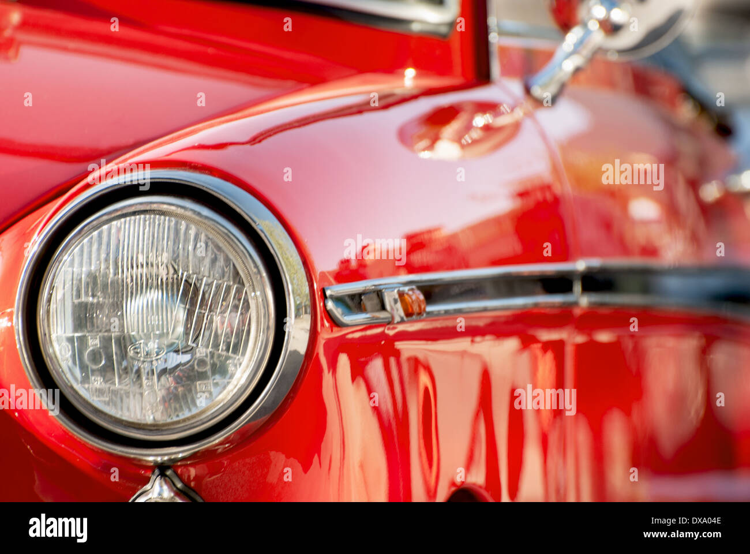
[INFO] viewer distance to the headlight glass lens: 821 mm.
[INFO] width across the headlight glass lens: 178 mm.
